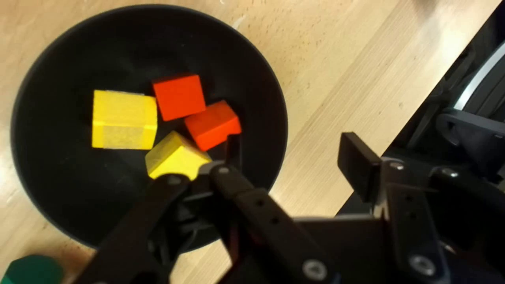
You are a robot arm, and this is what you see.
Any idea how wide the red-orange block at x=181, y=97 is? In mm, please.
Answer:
35 mm.
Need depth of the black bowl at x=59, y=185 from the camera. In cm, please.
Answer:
20.5 cm.
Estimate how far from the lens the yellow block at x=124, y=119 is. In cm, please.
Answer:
20.1 cm.
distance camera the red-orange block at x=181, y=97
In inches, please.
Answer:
8.8 in.
